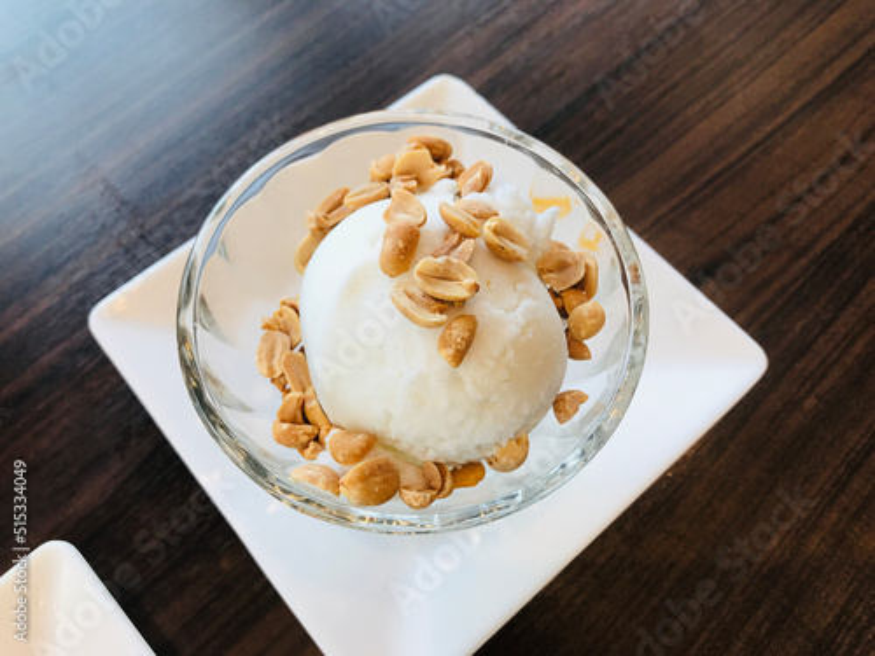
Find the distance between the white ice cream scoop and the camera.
That's 28.4 cm.
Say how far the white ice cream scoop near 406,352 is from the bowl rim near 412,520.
3.8 cm or so.
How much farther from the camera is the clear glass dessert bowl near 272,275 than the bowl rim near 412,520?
That's about 4.9 cm.
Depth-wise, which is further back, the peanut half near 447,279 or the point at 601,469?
The more distant is the point at 601,469.
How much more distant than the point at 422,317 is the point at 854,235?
Approximately 9.6 cm.
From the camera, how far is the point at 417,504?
Roughly 28.7 cm from the viewpoint.
